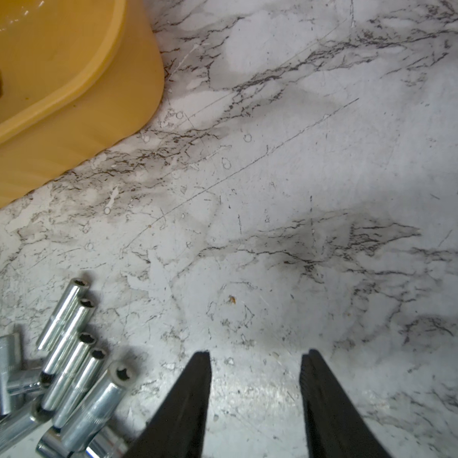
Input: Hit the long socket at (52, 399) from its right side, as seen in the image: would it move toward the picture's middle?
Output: no
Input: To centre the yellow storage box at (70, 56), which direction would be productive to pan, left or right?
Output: left
